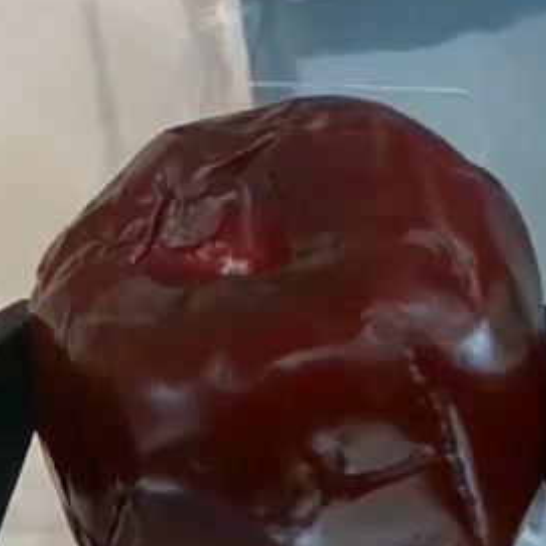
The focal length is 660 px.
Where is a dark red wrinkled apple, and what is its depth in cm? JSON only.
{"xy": [287, 351], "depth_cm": 7.0}
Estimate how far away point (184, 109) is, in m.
0.240
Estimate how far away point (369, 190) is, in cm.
8.1
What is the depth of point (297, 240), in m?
0.079
